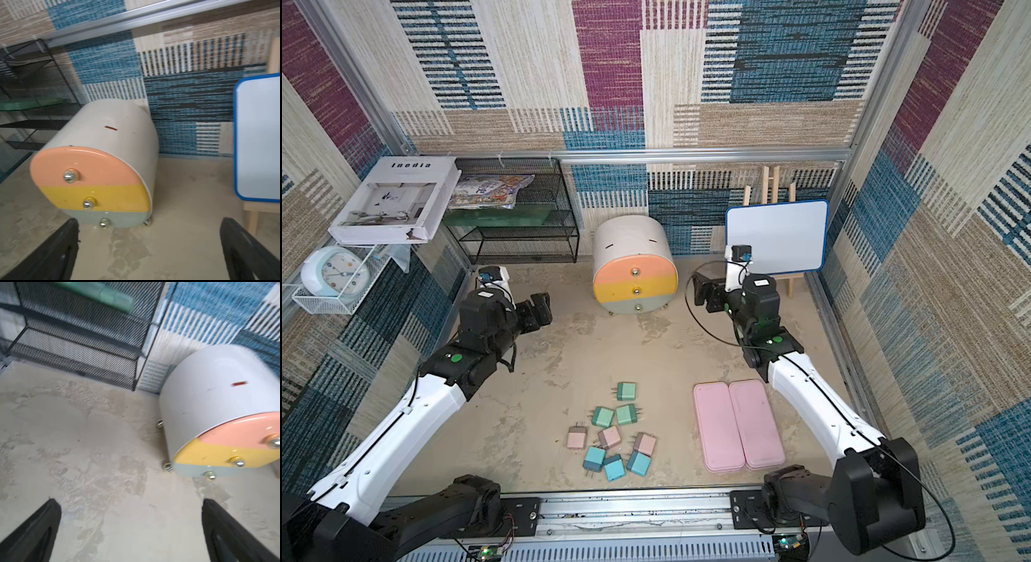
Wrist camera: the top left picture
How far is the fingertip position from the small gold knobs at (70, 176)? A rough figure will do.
About 8 in from the small gold knobs at (70, 176).
